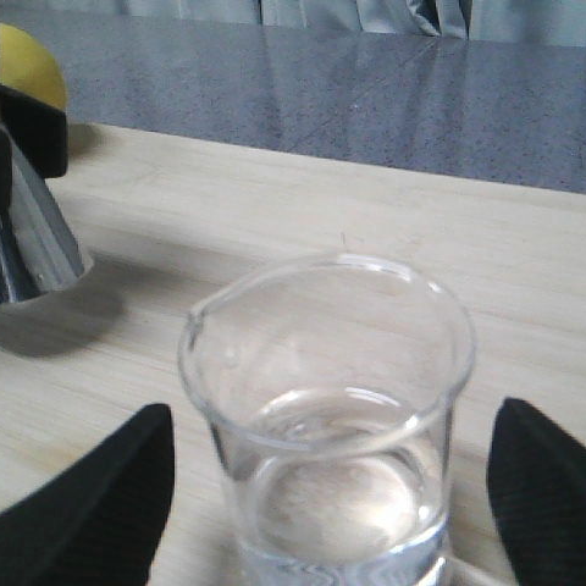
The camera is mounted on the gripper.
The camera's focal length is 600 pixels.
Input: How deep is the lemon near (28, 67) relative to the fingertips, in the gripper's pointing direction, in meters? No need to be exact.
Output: 0.22m in the pointing direction.
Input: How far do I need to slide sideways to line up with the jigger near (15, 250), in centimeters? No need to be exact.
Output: Should be 10cm to the left.
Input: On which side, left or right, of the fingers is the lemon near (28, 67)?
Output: Going by the photo, left.
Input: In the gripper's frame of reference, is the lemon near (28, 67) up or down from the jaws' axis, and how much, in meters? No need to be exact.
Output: It's 0.06m up in the gripper's frame.
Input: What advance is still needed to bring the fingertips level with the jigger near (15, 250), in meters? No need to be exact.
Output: 0.08m in the pointing direction.
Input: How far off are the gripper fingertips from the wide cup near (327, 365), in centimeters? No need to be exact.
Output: Estimated at 2cm.
